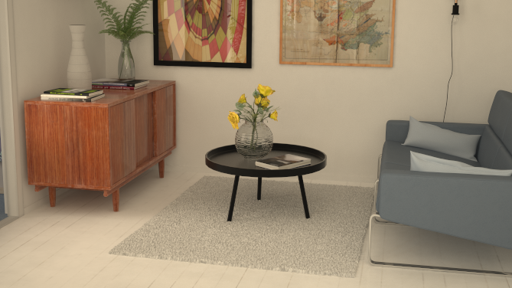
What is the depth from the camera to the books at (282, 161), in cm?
416.7
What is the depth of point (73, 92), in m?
4.231
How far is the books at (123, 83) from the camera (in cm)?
483.9
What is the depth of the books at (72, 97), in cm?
424.5
